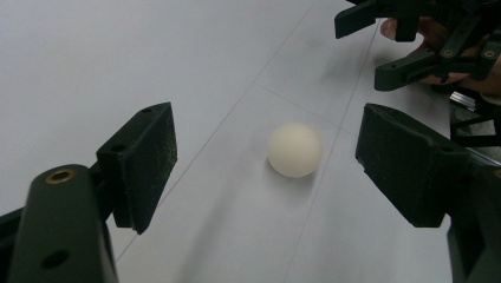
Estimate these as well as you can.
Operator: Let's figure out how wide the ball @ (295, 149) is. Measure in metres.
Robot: About 0.04 m, judging by the image.
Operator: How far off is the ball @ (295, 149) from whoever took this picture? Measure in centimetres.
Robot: Depth: 17 cm.
